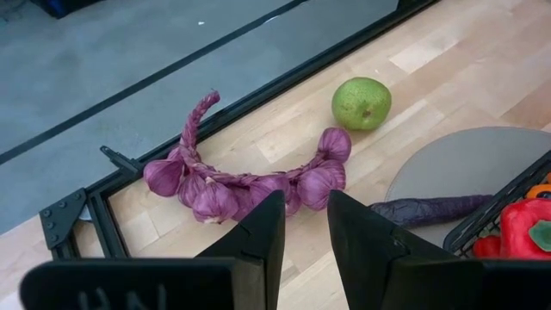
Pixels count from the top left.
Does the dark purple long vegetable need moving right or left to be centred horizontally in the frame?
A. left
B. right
A
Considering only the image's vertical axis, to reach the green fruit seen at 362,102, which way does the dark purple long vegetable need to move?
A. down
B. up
B
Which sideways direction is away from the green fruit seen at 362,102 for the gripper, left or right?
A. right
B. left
B
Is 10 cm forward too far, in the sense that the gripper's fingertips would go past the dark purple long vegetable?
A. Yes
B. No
B
